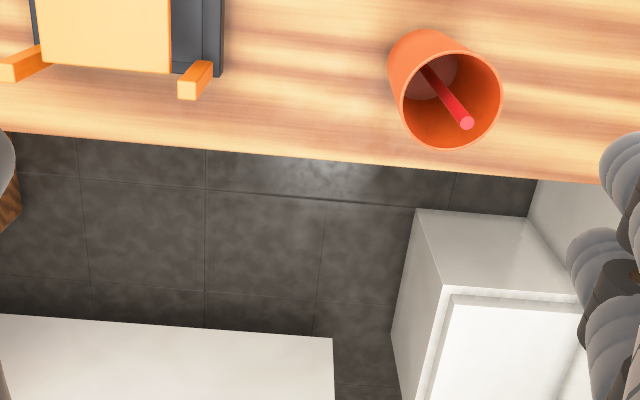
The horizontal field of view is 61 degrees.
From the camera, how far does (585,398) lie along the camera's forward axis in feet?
3.734

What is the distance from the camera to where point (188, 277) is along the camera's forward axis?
1.581 meters

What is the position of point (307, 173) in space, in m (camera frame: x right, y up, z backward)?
(-0.033, 0.070, -1.437)

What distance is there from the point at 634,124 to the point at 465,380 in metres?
0.824

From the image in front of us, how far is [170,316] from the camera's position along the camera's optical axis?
1643 mm

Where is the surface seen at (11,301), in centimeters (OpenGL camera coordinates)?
(-91.5, -30.1, -161.5)

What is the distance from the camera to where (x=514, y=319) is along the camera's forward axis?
1154 millimetres

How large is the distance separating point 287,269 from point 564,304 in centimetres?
73.7

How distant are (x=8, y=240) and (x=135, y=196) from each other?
39.9cm

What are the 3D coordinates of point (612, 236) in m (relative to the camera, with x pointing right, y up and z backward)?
(0.084, -0.010, -0.156)

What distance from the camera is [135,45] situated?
0.447 metres

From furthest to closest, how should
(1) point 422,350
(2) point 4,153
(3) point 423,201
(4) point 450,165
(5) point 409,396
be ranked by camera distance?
1. (3) point 423,201
2. (5) point 409,396
3. (1) point 422,350
4. (4) point 450,165
5. (2) point 4,153

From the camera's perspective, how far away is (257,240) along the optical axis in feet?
5.010

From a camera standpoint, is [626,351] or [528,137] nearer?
[626,351]

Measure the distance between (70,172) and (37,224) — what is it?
19.8 centimetres

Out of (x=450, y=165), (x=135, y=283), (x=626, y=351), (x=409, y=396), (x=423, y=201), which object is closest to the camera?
(x=626, y=351)

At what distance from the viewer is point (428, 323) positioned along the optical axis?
1.251 metres

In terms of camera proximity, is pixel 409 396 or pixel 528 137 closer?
pixel 528 137

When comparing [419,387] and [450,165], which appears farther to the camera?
[419,387]

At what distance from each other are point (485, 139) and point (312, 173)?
0.888 m

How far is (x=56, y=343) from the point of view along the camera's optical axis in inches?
55.28

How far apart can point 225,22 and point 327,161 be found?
3.000 ft

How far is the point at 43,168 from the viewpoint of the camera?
142.6cm
